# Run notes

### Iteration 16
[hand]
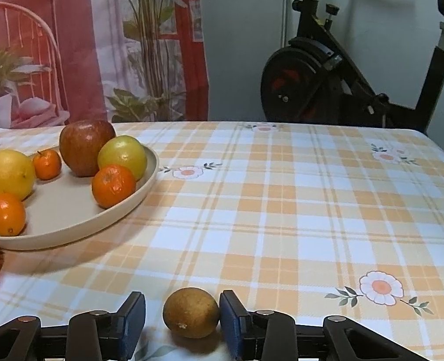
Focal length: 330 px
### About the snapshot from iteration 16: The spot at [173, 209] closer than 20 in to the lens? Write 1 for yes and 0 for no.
1

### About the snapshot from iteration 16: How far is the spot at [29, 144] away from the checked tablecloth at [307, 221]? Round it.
17 in


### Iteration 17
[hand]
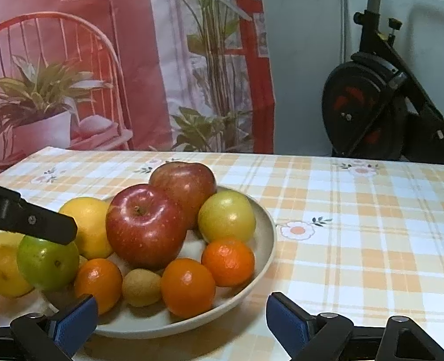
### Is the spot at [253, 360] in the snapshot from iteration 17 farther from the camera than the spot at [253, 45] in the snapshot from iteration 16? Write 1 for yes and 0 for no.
0

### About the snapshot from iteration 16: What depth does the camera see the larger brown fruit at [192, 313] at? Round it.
6 in

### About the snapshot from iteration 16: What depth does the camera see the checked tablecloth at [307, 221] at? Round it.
10 in

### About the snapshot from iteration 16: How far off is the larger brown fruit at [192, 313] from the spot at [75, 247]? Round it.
5 in

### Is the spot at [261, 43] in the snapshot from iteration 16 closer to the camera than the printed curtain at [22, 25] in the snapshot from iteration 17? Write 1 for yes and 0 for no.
0

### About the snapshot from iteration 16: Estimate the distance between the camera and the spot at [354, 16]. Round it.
50 in

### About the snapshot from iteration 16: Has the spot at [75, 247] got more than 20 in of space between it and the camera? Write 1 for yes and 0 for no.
0

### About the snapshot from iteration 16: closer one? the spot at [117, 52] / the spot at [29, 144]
the spot at [29, 144]

